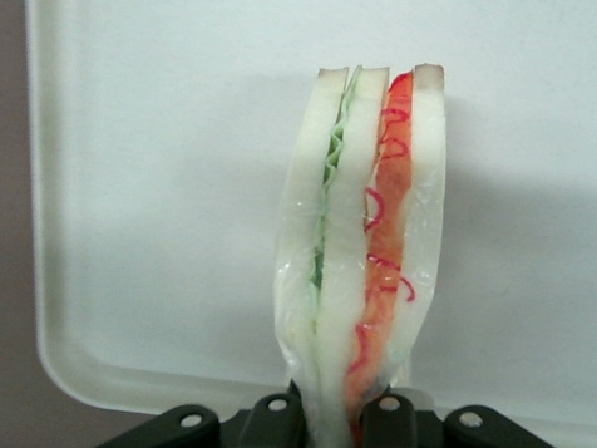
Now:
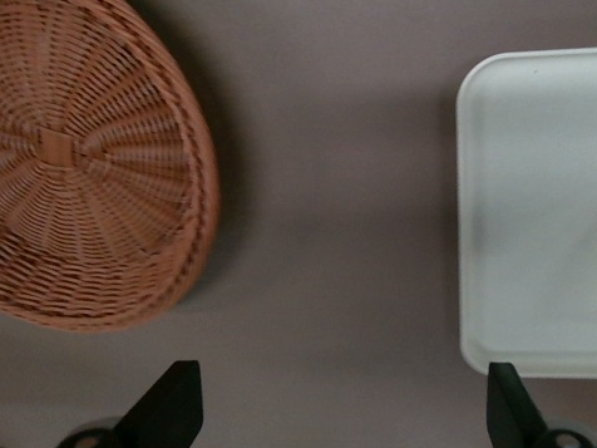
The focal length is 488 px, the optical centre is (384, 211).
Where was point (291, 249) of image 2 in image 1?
out of view
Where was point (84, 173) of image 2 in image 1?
out of view
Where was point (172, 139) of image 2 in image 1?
out of view
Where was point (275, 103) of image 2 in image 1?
out of view
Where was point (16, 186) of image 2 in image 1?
out of view
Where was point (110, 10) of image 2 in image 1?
out of view
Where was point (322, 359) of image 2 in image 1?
out of view
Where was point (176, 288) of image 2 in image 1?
out of view
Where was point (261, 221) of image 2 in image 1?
out of view
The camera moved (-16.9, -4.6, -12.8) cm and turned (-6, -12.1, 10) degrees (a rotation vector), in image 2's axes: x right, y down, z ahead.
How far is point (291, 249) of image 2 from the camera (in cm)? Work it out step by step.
Same point in image 1: out of view, so can't triangulate
Estimated depth: about 40.7 cm
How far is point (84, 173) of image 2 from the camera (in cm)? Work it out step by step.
Same point in image 1: out of view, so can't triangulate
Estimated depth: about 38.8 cm
